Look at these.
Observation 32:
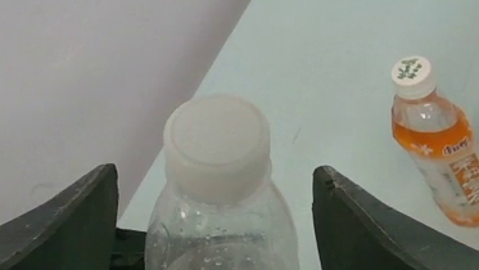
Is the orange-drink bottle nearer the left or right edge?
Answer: Right
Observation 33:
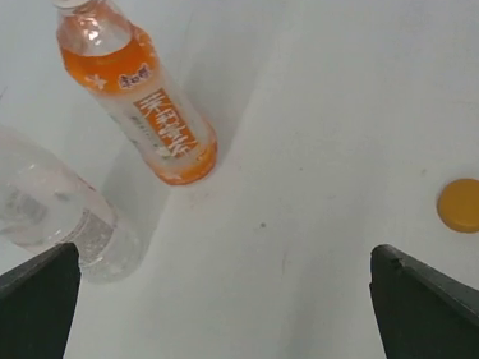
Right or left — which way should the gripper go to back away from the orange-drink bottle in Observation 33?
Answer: Right
